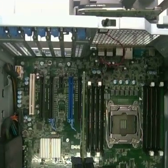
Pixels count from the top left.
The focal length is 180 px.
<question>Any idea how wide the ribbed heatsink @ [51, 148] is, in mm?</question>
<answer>About 44 mm.</answer>
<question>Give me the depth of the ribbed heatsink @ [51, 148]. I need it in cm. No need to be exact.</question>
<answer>About 37 cm.</answer>
